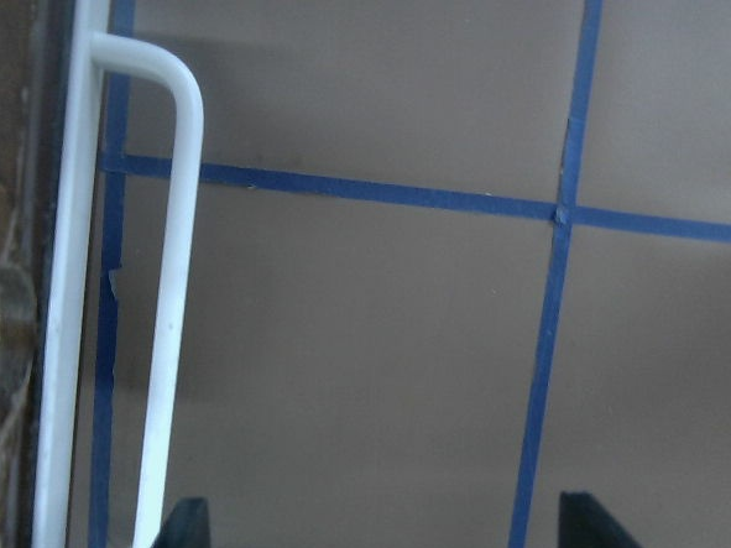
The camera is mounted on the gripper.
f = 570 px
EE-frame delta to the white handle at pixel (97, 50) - left 0.08 m, up 0.12 m, forward 0.00 m
